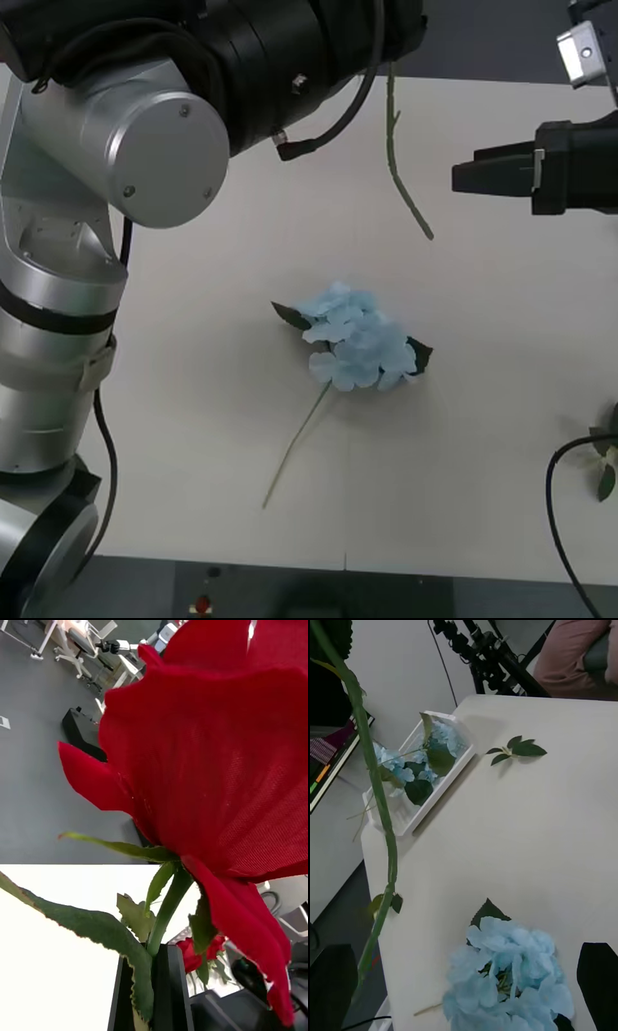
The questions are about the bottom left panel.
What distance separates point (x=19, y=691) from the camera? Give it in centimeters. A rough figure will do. 263 centimeters.
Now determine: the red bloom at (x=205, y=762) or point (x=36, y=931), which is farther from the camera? Point (x=36, y=931).
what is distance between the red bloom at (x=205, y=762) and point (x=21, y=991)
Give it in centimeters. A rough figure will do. 47 centimeters.
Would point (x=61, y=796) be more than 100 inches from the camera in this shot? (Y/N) N.
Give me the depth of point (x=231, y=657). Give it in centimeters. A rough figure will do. 7 centimeters.
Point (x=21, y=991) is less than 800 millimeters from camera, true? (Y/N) Y.
